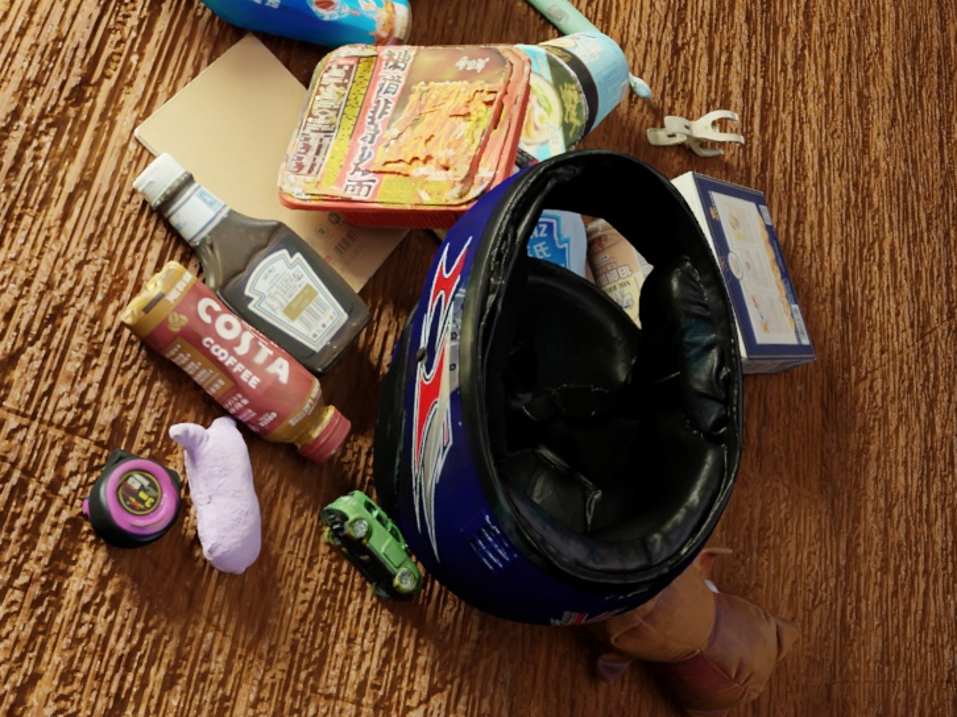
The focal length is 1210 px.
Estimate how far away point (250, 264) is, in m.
0.869
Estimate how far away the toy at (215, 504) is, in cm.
81.5
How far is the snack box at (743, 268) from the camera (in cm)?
115.1
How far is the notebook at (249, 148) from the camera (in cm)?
96.0
